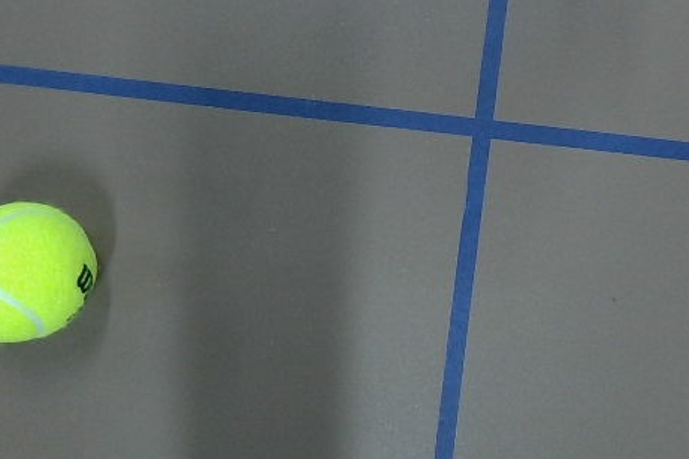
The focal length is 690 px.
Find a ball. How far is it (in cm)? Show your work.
Pixel: (17, 271)
Edges: (18, 202), (18, 341)
Size in the image = 341 - 202 = 139 px
Real size ≈ 6.6 cm
Distance = focal length · real size / size in the image = 690 · 6.6 / 139 = 32.8 cm
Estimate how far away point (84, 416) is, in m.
0.38
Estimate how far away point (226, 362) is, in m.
0.38
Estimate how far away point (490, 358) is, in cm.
37.6
